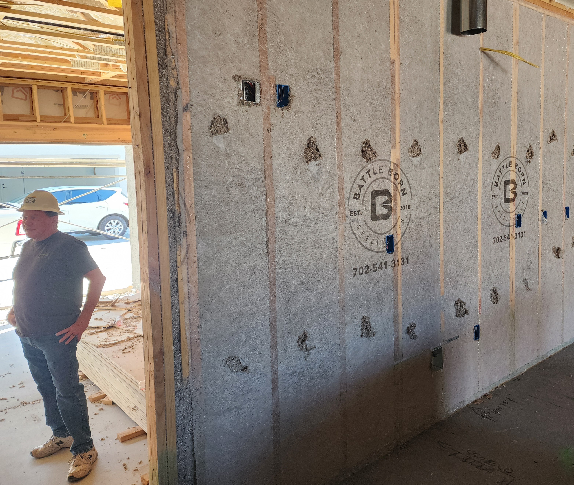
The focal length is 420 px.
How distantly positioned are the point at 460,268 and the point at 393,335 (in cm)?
81

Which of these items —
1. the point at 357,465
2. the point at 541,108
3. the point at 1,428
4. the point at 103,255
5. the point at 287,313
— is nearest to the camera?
the point at 287,313

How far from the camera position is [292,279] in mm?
2004

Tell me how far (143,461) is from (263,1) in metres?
2.65

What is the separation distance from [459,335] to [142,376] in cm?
223

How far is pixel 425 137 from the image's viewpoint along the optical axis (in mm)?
2588

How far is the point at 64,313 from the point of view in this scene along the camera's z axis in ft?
8.37

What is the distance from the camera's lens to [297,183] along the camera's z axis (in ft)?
6.52

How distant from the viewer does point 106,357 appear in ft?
10.9

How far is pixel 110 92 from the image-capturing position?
17.7 ft

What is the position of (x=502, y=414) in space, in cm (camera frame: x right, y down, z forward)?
(150, 120, 292)

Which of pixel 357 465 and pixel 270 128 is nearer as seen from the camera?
pixel 270 128

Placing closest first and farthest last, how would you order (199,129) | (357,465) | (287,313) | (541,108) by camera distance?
(199,129) < (287,313) < (357,465) < (541,108)

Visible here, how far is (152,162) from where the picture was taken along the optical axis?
61.4 inches

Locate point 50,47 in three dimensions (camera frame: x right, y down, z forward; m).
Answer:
(-2.09, -1.72, 3.70)

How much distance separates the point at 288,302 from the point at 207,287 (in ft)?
1.45

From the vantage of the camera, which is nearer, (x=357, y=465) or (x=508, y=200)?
(x=357, y=465)

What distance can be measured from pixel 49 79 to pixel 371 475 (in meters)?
5.29

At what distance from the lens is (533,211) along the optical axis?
141 inches

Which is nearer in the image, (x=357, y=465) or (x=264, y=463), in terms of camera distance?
(x=264, y=463)

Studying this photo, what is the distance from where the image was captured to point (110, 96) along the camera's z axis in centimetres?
544

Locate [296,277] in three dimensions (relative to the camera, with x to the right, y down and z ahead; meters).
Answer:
(0.05, 0.17, 2.02)

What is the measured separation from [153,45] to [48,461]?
2.59m
